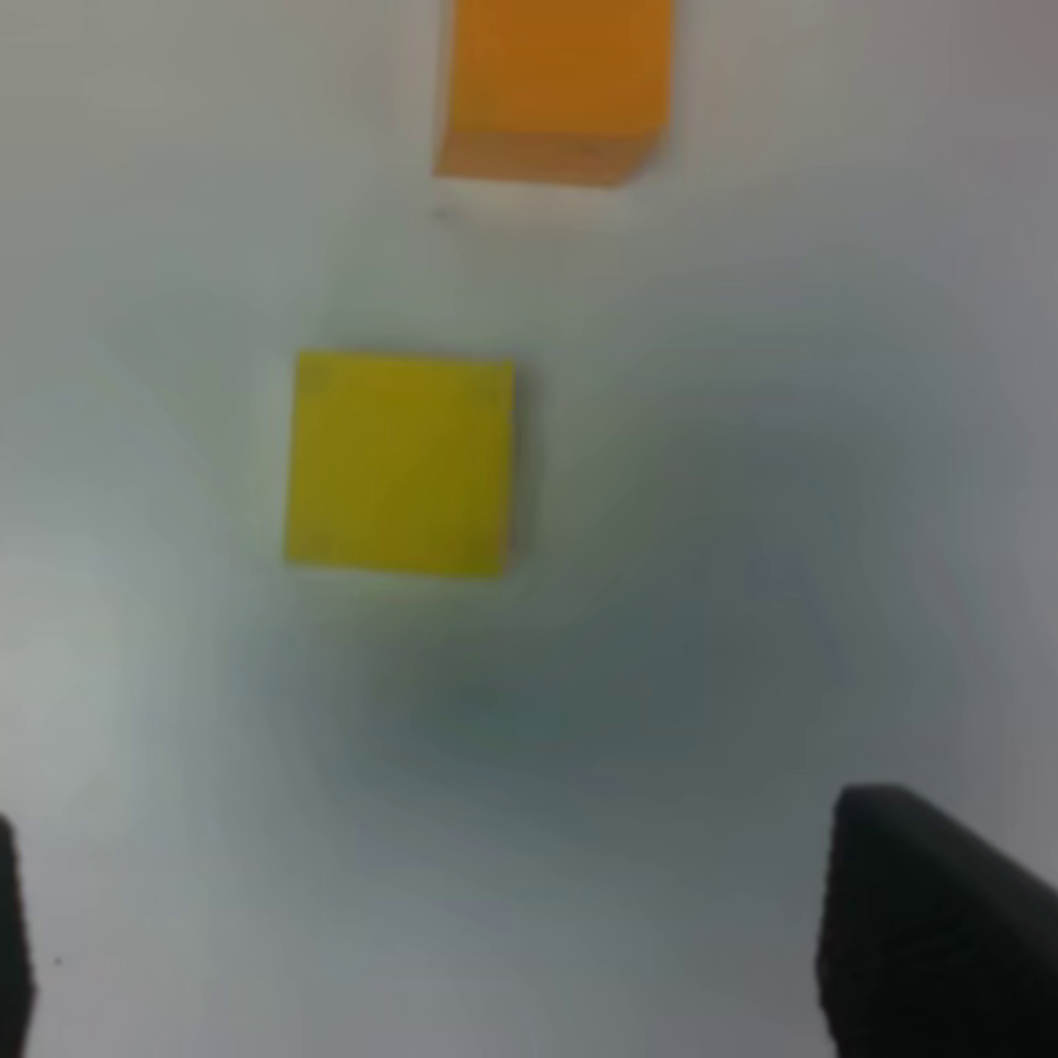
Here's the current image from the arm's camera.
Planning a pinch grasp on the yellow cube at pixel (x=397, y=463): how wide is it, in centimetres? Approx. 4.1 centimetres.
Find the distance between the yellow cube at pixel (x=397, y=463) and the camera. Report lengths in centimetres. Approx. 24.5 centimetres.
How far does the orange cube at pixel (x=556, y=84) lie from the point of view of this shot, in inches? Approx. 9.8 inches.
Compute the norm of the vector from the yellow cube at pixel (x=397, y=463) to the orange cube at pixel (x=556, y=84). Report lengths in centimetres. Approx. 7.6 centimetres.
